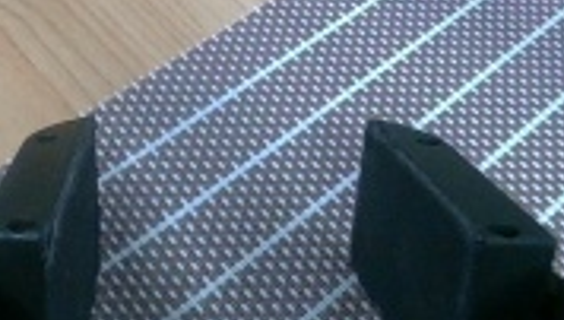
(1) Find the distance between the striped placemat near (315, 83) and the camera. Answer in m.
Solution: 0.132
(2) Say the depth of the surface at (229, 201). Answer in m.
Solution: 0.116
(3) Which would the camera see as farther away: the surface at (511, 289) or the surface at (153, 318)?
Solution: surface at (153, 318)
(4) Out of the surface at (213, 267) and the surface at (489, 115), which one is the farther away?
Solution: surface at (489, 115)
